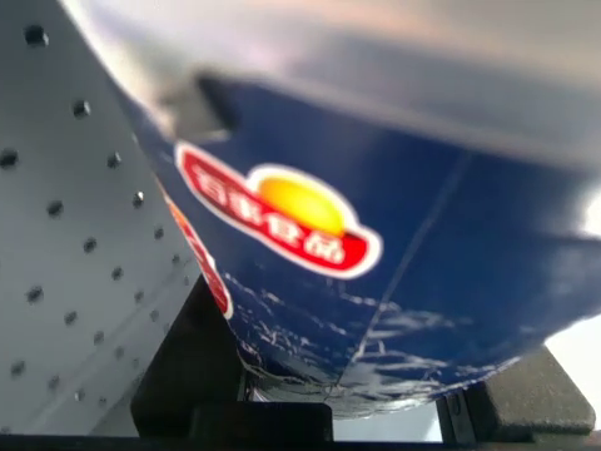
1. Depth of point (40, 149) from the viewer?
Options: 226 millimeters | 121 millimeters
121 millimeters
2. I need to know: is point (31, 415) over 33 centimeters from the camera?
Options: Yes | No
No
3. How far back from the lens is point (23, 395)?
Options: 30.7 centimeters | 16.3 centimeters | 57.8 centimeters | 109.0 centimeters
16.3 centimeters
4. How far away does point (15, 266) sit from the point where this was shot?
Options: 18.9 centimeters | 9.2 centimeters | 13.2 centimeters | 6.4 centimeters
13.2 centimeters
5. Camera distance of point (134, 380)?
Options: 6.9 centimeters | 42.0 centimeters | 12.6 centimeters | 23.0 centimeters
23.0 centimeters
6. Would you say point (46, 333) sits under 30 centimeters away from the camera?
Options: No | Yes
Yes
